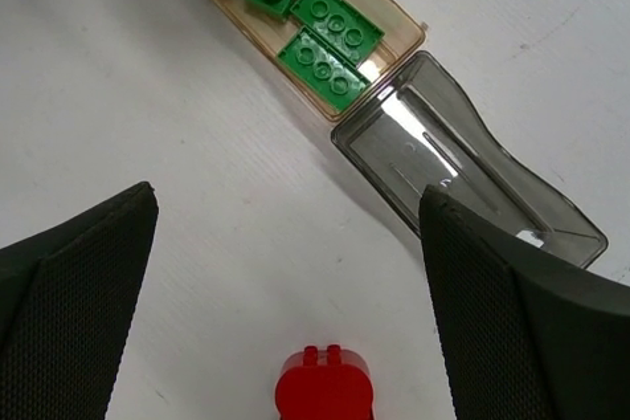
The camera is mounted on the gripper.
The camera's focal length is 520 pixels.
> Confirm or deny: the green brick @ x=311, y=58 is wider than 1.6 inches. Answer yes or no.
No.
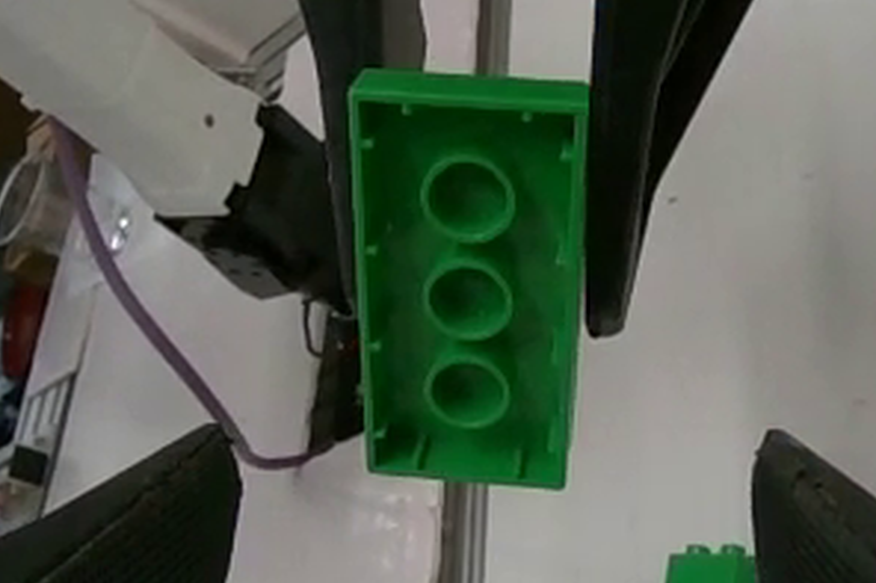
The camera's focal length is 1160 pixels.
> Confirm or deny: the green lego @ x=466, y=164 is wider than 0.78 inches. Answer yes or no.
Yes.
